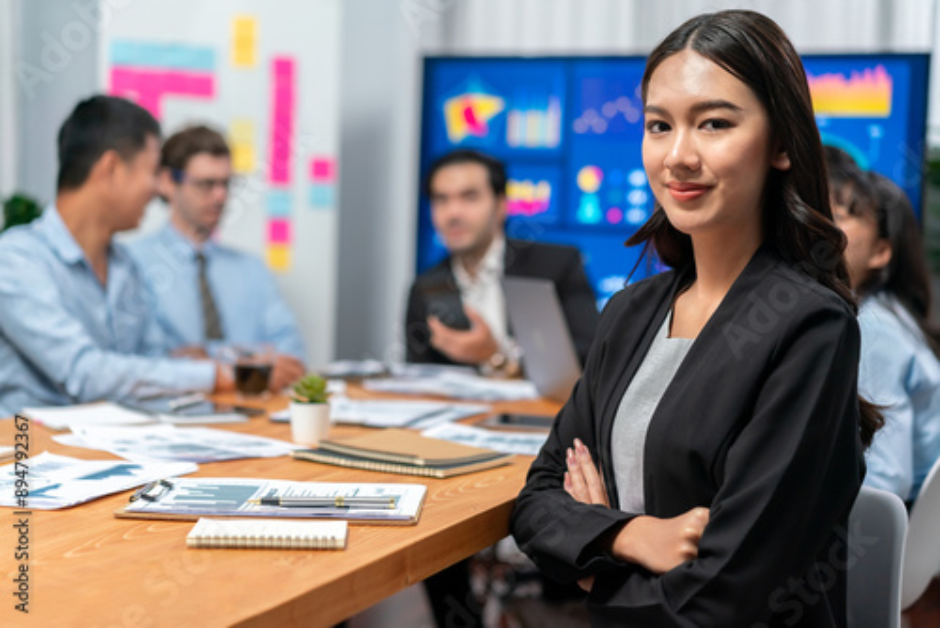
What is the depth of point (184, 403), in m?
2.180
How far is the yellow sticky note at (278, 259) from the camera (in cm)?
424.2
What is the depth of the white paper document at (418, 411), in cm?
218.8
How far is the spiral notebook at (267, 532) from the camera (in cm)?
117.5
